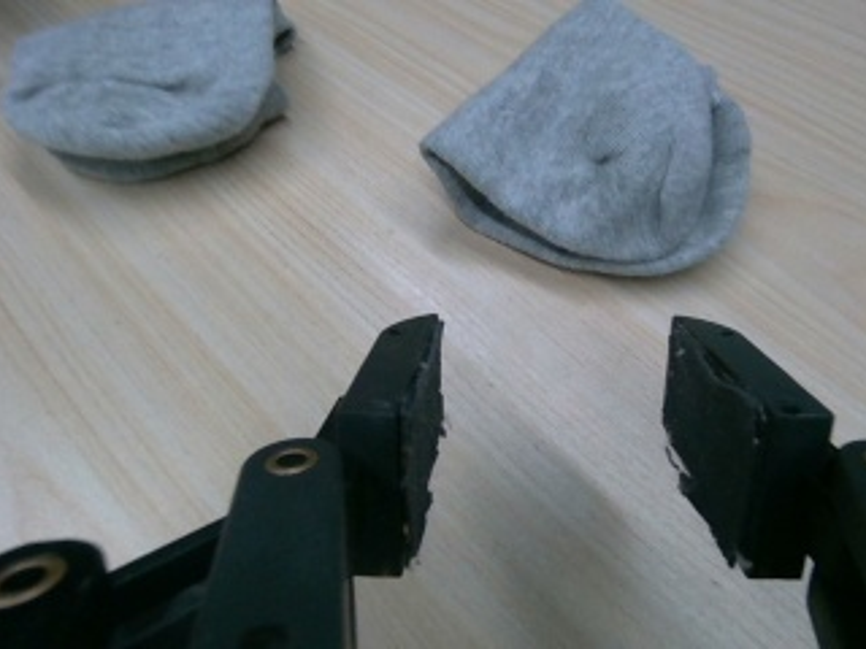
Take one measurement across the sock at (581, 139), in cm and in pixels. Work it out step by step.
Actual size: about 7.4 cm
Endpoints: (514, 63), (691, 264)
Size in pixels = sqrt((691 - 514)^2 + (264 - 63)^2) = 268 px
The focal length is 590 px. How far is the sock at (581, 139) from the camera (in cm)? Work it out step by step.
Depth = focal length * actual size / size in pixels = 590 * 7.4 / 268 = 16.3 cm
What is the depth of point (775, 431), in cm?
6.9
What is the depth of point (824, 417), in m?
0.07
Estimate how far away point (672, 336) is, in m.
0.10
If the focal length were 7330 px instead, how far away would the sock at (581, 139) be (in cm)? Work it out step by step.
Depth = focal length * actual size / size in pixels = 7330 * 7.4 / 268 = 202.4 cm
